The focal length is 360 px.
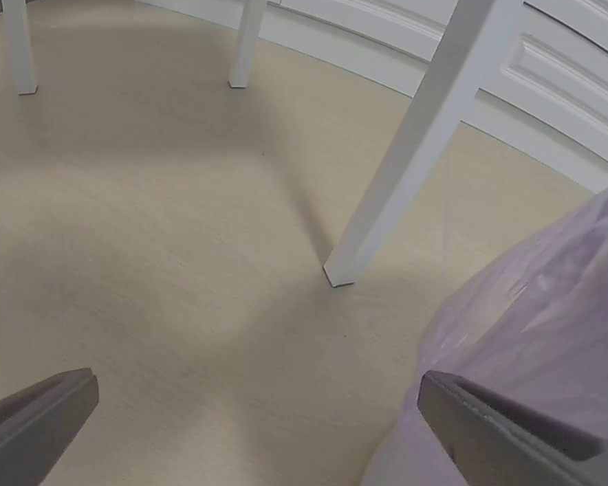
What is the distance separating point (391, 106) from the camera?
25.29 inches

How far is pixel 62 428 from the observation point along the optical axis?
0.239 ft

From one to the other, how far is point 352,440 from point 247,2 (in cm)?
52.8

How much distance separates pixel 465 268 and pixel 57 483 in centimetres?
44.0

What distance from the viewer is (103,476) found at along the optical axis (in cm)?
18.9

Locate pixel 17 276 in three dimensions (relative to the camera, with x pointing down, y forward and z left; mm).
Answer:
(35, 245, 241)

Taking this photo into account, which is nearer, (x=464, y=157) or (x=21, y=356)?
(x=21, y=356)

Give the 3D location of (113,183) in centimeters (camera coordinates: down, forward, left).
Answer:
(-6.0, 33.8, 20.0)

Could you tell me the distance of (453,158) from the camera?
582mm

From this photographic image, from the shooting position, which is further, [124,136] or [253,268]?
[124,136]

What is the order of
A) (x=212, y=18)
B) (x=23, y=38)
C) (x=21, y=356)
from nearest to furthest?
(x=21, y=356)
(x=23, y=38)
(x=212, y=18)

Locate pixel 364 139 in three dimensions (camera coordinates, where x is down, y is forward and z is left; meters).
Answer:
(-0.156, 0.533, -0.096)

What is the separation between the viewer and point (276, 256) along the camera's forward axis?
1.134ft

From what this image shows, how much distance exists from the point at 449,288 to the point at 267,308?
0.208 meters

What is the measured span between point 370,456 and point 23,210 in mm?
376

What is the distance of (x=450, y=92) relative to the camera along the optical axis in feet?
0.625

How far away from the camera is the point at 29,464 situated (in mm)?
57

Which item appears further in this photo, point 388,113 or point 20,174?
point 388,113

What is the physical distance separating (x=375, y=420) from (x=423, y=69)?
645mm

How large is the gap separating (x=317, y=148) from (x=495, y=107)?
43.5 cm

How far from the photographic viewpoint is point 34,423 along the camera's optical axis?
6.1 cm

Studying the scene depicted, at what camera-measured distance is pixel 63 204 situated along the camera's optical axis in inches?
11.91

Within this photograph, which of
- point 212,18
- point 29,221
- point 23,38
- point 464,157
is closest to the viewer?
point 29,221
